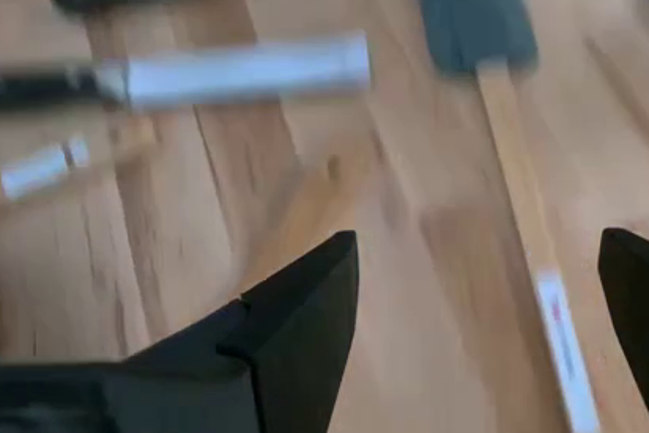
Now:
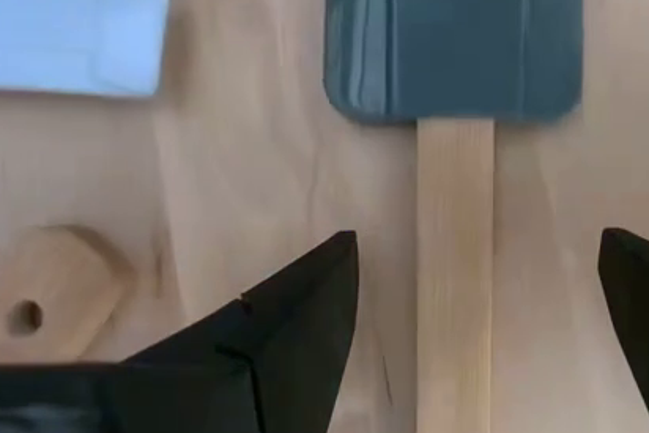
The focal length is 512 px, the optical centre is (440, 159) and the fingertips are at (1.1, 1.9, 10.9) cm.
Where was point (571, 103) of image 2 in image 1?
[535, 55]
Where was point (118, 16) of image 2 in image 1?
[348, 48]
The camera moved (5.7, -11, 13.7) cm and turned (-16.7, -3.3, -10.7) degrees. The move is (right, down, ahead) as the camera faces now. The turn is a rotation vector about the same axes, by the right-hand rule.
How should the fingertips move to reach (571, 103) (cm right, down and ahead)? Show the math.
In image 1: (535, 55)
Lens distortion: small
Corrected for the turn = (535, 55) rotated by (16.7, 3.3, 10.7) degrees = (613, -91)
Parallax in y = -91 - 103 = -194 px
Pixels from centre = -91 - 159 = -250 px
Depth = (focal length × move down - pixels from centre × move ahead) / parallax = (512 × (-11) - (-250) × 13.7) / (-194) = (-5632 - (-3425)) / (-194) = -2207 / (-194) = 11.4 cm
Right of the camera = (x - centre x) × depth / focal length = (571 - 440) × 11.4 / 512 = 2.9 cm
Down from the camera = (y - centre y) × depth / focal length = (103 - 159) × 11.4 / 512 = -1.2 cm
Offset = (right, down, depth) - fingertips = (2.9, -1.2, 11.4) - (1.1, 1.9, 10.9) = (1.8, -3.1, 0.5) cm
Between the fingers? no
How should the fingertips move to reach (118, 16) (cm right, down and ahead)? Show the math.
In image 1: (348, 48)
Lens distortion: small
Corrected for the turn = (348, 48) rotated by (16.7, 3.3, 10.7) degrees = (409, -136)
Parallax in x = 409 - 118 = 291 px
Pixels from centre = 409 - 440 = -31 px
Depth = (focal length × move right - pixels from centre × move ahead) / parallax = (512 × 5.7 - (-31) × 13.7) / 291 = (2918.4 - (-424.7)) / 291 = 3343.1 / 291 = 11.5 cm
Right of the camera = (x - centre x) × depth / focal length = (118 - 440) × 11.5 / 512 = -7.2 cm
Down from the camera = (y - centre y) × depth / focal length = (16 - 159) × 11.5 / 512 = -3.2 cm
Offset = (right, down, depth) - fingertips = (-7.2, -3.2, 11.5) - (1.1, 1.9, 10.9) = (-8.3, -5.1, 0.6) cm
Between the fingers? no
